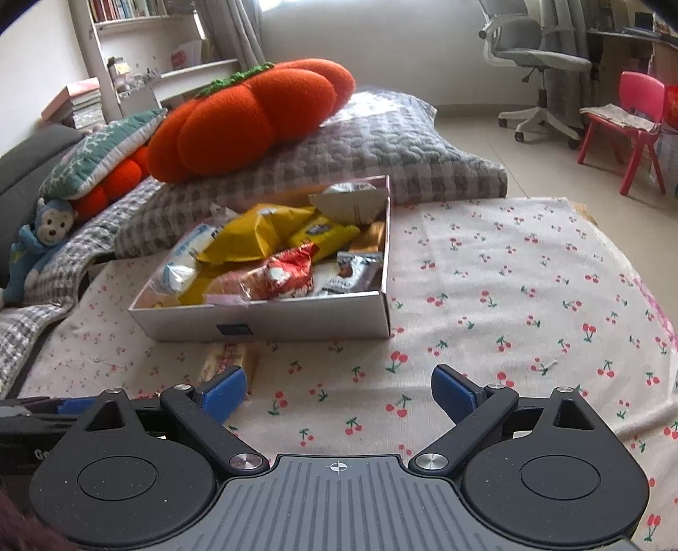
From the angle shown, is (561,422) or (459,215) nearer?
(561,422)

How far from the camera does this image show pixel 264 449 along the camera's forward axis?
186 millimetres

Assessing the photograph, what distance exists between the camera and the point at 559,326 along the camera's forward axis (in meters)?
0.199

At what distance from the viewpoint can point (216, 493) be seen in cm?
4.8

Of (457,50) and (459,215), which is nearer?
(459,215)

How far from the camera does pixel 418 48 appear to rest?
156.8cm

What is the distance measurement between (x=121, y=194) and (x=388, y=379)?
0.800m

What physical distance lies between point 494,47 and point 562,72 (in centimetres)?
49.8

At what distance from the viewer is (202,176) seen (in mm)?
447

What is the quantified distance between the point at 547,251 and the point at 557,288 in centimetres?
5.3

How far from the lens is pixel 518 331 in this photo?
20.8 centimetres

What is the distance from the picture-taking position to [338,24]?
1.514 meters

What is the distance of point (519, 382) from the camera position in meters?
0.179

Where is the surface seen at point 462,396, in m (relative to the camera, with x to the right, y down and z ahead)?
(0.041, 0.035, 0.097)

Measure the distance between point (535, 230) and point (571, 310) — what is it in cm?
11.4

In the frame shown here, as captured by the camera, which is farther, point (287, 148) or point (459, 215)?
point (287, 148)

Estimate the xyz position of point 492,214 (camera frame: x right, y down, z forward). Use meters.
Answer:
(0.172, -0.089, 0.321)
